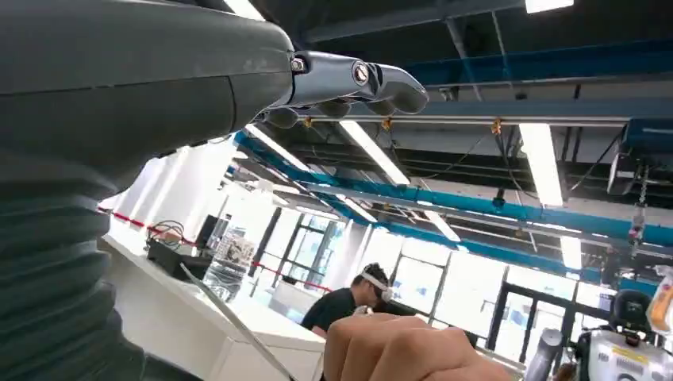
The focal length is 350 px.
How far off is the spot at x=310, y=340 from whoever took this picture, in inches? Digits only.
21.8
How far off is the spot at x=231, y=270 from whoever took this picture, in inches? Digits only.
22.6
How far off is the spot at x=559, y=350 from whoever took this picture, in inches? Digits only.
65.2
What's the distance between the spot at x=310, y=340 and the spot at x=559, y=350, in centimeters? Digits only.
166.3
